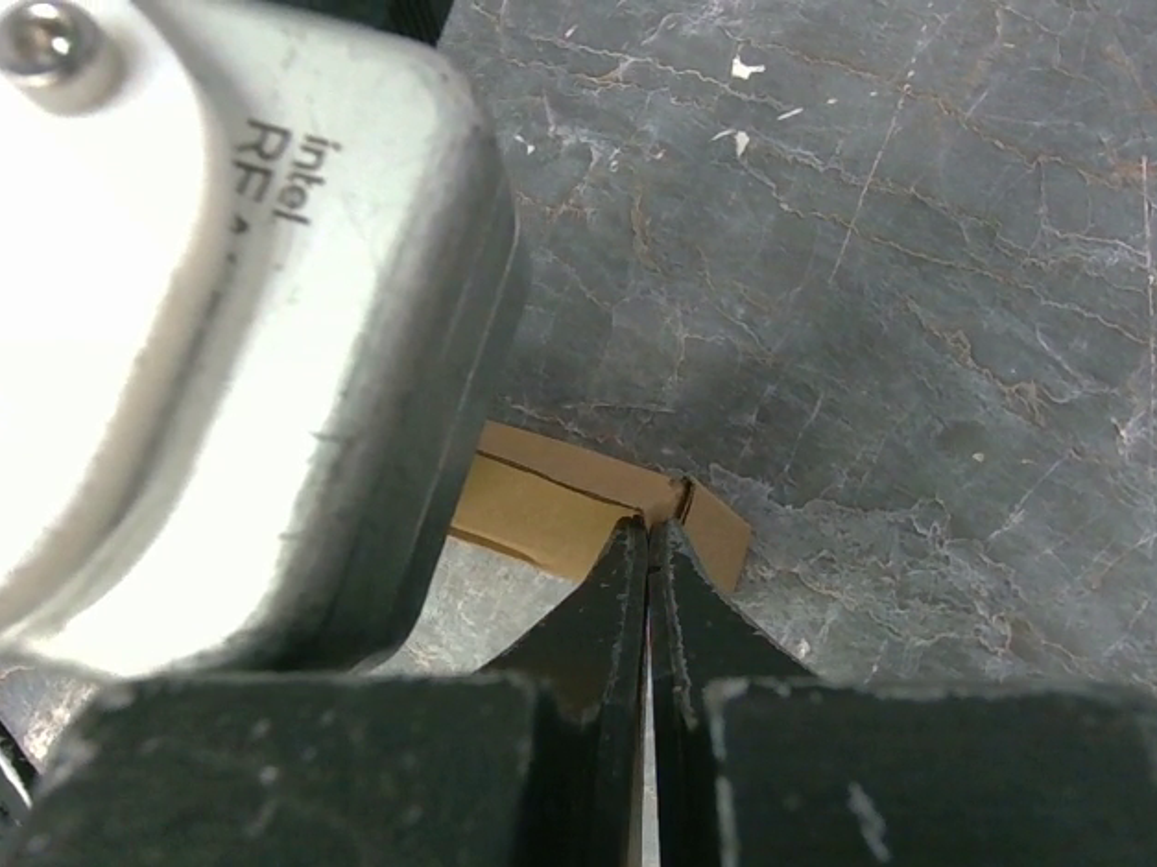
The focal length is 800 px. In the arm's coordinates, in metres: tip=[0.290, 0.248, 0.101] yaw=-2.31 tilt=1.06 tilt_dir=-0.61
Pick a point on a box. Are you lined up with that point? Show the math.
Box: at (548, 493)
Where the gripper would land if it went straight down: (648, 534)
Offset right in the image ≈ -0.018 m
Offset up in the image ≈ 0.008 m
Image right, in the arm's axes = (cos(yaw), sin(yaw)) = (cos(-2.31), sin(-2.31)) = (-0.674, -0.739)
Image up, in the arm's axes = (-sin(yaw), cos(yaw)) = (0.739, -0.674)
Move = offset right * image right + offset up * image up = -0.018 * (-0.674, -0.739) + 0.008 * (0.739, -0.674) = (0.018, 0.008) m
Target = tip + move = (0.290, 0.248) + (0.018, 0.008) = (0.308, 0.256) m
Length of the move = sqrt(0.018^2 + 0.008^2) = 0.01970 m
Lined up (within 0.02 m)? 0.01970 < 0.02, so yes
